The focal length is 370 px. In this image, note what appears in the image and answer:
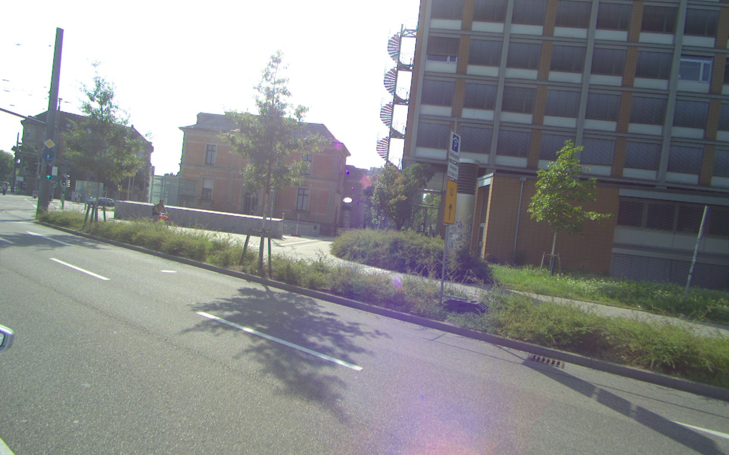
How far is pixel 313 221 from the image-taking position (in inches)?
1782

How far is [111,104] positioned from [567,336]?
20.0 meters

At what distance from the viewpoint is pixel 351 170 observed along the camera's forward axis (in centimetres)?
7662

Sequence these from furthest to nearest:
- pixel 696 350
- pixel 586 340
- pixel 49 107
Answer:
pixel 49 107
pixel 586 340
pixel 696 350

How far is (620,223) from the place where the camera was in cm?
1957

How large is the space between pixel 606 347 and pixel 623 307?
536 centimetres

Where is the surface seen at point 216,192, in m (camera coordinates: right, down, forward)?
(-18.56, -5.36, 46.60)

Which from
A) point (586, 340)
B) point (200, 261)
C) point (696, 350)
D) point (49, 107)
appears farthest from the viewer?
point (49, 107)

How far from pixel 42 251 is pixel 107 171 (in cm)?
877

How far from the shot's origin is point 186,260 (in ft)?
36.7

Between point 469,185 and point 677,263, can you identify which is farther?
point 677,263

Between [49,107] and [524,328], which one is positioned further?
[49,107]

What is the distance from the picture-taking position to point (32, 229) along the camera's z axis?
1608cm

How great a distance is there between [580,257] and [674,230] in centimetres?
471

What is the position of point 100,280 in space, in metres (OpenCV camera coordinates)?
(-5.19, 0.80, 7.33)

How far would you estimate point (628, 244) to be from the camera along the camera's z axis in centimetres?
1952

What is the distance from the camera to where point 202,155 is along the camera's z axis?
46.8 m

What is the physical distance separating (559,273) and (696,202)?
9.53m

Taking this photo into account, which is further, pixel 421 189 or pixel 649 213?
pixel 421 189

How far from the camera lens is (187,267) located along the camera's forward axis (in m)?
10.6

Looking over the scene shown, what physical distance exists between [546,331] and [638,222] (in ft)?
66.2

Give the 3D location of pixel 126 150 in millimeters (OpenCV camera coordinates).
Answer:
(-11155, -3910, 17459)

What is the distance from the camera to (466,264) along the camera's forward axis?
13057mm
